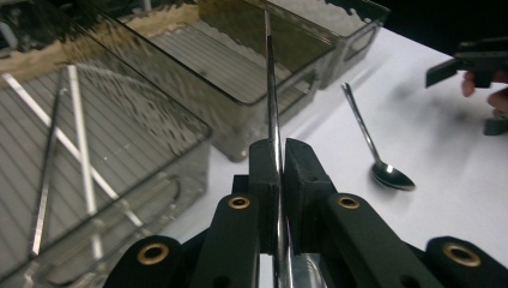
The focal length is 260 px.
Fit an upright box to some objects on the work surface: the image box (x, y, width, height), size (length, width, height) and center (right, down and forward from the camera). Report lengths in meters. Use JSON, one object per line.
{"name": "silver spoon", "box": [341, 83, 75, 108], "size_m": [0.114, 0.023, 0.018], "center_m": [0.119, 0.007, 0.282]}

